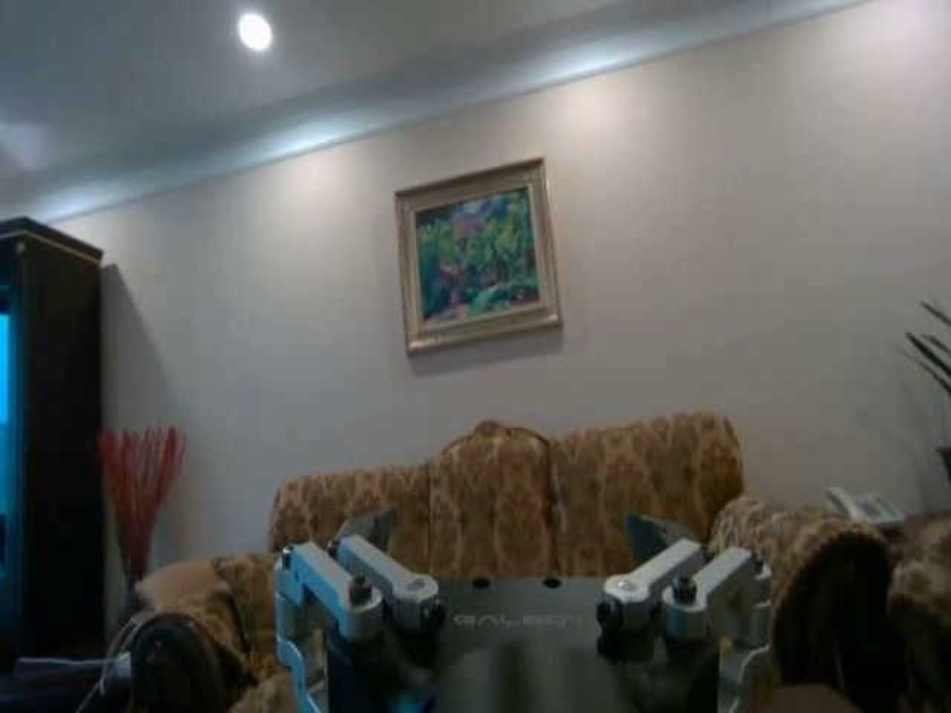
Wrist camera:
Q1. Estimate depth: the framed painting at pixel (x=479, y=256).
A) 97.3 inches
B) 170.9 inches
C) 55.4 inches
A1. A)

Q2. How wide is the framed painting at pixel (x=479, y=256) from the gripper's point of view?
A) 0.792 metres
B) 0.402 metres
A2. A)

